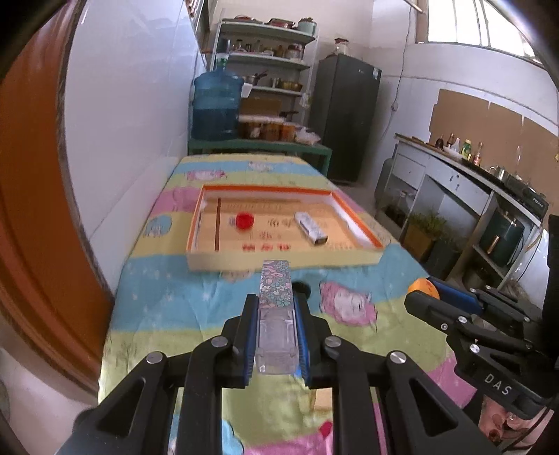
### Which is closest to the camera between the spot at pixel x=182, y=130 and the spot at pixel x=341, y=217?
the spot at pixel x=341, y=217

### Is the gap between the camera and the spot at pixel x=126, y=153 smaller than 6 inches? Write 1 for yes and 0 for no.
0

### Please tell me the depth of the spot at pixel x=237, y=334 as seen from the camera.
3.3 inches

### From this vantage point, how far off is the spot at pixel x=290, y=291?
4.8 inches

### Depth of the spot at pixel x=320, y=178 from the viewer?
26.7 inches

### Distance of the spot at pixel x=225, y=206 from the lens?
16.4 inches

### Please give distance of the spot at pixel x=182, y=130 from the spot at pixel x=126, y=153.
23.7 inches

